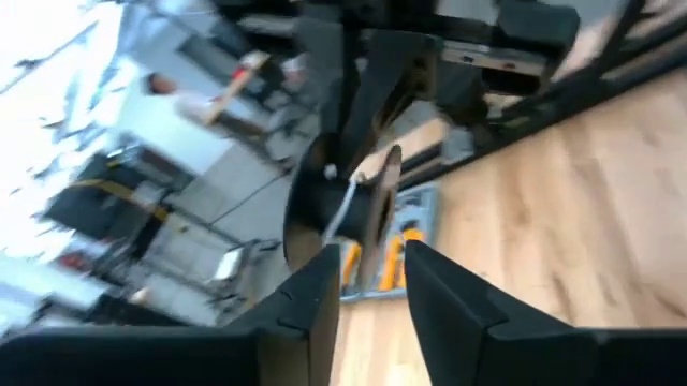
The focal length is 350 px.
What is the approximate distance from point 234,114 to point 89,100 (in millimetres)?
1690

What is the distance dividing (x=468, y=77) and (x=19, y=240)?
4.211 metres

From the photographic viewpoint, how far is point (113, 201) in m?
2.384

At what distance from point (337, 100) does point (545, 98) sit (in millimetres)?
474

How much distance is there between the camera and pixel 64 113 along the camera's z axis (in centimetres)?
355.6

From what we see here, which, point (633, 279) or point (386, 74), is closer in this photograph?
point (386, 74)

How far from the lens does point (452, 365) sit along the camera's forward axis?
0.234 ft

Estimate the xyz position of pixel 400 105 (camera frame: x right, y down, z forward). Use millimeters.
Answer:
(29, -49, 187)

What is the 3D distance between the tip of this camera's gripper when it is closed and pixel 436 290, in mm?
34

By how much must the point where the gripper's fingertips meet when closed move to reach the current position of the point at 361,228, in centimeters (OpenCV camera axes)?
(-0.3, -0.4, 4.6)

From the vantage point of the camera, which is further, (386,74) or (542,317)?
(386,74)

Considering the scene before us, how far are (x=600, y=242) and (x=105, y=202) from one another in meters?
2.763

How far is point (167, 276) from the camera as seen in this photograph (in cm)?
282.7

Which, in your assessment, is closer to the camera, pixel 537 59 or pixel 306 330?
pixel 306 330

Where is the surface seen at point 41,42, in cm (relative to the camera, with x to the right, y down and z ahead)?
(-297.7, -150.4, 336.2)

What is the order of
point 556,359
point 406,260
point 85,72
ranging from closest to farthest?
point 556,359
point 406,260
point 85,72

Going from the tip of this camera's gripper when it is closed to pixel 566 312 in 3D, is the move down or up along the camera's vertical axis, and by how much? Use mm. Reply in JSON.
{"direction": "down", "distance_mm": 102}

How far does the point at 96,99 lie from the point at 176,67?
0.914m

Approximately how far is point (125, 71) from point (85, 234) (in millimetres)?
2383

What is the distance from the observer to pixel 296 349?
45mm

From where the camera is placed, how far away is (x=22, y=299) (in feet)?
8.347

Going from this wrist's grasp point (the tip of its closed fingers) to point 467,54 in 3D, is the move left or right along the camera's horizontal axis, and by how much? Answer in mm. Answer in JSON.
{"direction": "right", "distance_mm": 49}

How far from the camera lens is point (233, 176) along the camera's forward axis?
4.493 meters

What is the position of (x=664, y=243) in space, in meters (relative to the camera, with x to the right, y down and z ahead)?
(0.304, 0.046, 0.328)

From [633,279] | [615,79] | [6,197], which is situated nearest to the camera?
[633,279]

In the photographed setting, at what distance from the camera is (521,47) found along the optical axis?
16.0 centimetres

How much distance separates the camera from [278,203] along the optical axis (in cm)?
353.7
